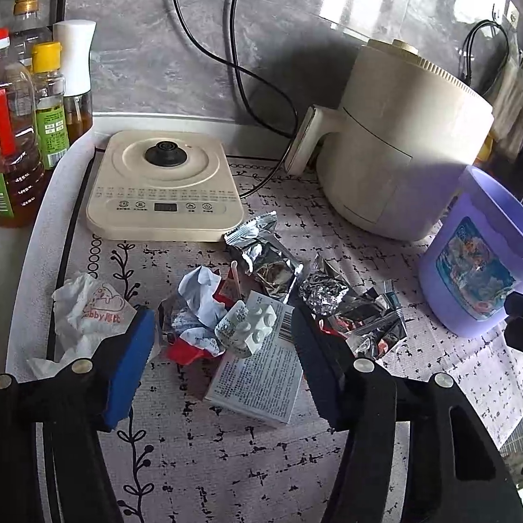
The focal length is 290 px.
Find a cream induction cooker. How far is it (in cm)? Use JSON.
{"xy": [166, 191], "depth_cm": 32.5}
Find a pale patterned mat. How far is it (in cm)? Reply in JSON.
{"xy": [222, 476], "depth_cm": 15.2}
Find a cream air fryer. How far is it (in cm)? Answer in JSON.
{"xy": [401, 144], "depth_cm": 28.4}
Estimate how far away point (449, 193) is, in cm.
31.0
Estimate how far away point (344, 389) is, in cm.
6.8
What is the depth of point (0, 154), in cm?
21.4
